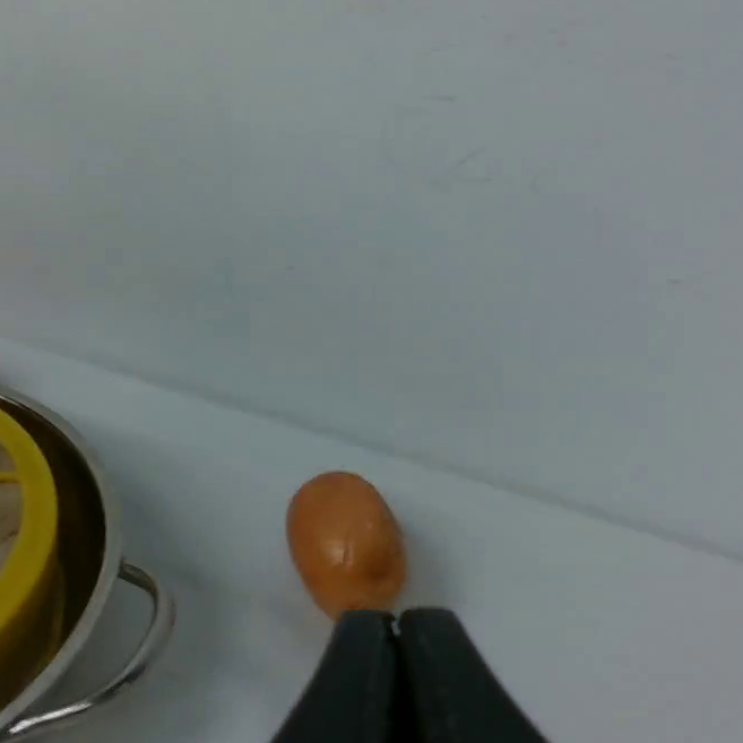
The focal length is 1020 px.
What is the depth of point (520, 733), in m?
0.088
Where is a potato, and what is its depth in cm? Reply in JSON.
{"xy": [343, 529], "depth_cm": 51.9}
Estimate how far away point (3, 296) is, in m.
0.724
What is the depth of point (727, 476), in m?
0.595
